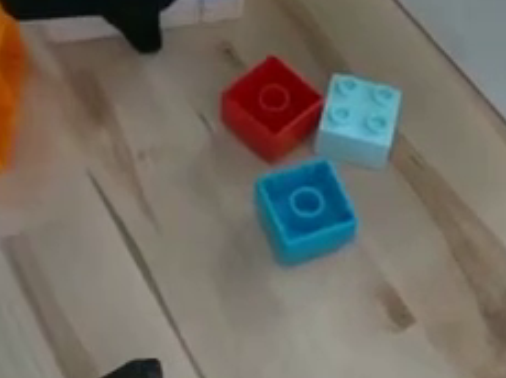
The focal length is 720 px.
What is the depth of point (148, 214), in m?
0.30
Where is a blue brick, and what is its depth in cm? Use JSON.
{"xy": [300, 194], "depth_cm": 28.6}
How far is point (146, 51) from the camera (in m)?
0.33
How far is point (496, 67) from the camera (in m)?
0.33
